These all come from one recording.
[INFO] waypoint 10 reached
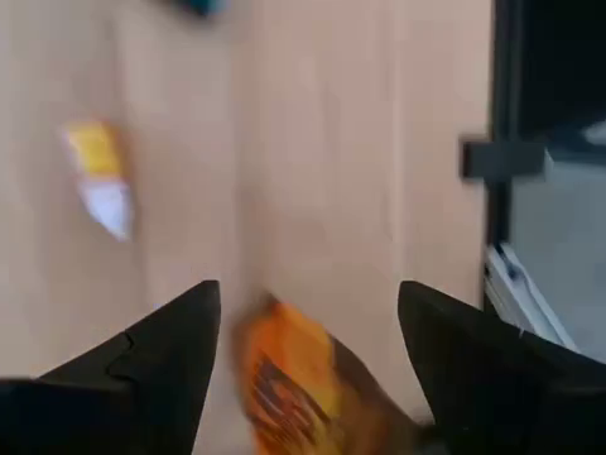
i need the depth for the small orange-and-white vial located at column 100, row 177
6.6 inches
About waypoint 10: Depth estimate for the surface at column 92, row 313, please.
7.4 inches
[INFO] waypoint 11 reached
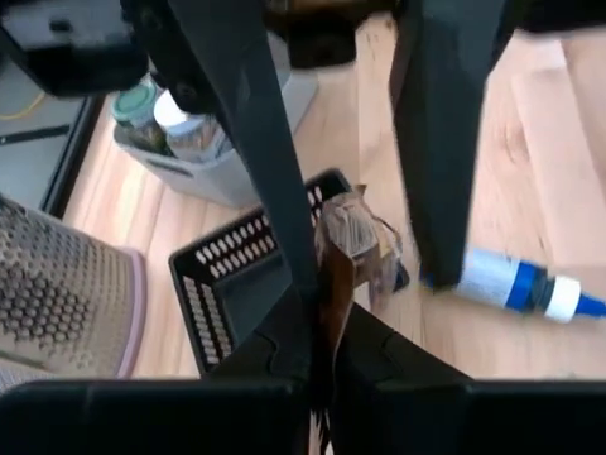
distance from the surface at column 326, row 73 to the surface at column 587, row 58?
9.5 inches
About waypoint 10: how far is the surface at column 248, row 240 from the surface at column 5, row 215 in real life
4.3 inches
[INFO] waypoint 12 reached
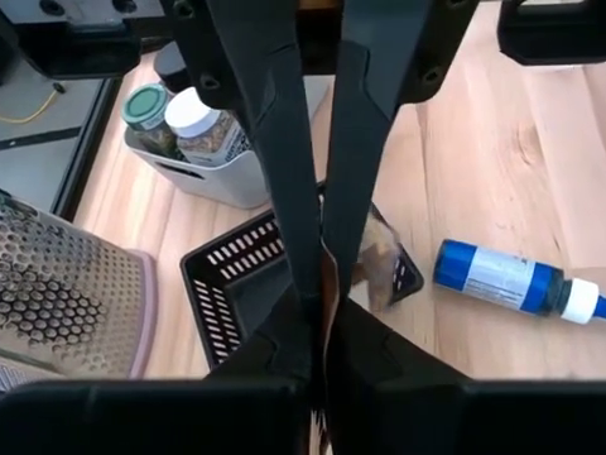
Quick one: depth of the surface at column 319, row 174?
15.6 inches
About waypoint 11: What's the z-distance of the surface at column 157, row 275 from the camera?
15.2 inches
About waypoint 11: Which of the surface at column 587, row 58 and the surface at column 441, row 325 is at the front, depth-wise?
the surface at column 441, row 325
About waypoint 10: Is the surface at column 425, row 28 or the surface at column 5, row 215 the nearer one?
the surface at column 5, row 215
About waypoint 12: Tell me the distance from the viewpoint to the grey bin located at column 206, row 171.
13.2 inches
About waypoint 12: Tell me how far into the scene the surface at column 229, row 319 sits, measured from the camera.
13.2 inches
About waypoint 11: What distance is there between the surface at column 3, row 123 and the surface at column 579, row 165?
103.7 inches
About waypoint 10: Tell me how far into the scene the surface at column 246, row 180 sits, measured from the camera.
8.1 inches
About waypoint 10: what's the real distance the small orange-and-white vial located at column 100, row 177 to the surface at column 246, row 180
2.7 inches
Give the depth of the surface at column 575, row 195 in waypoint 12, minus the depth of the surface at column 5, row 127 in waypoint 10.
6.4 inches
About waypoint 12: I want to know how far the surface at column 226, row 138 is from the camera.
13.4 inches
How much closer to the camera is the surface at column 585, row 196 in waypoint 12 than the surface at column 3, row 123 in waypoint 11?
70.7 inches
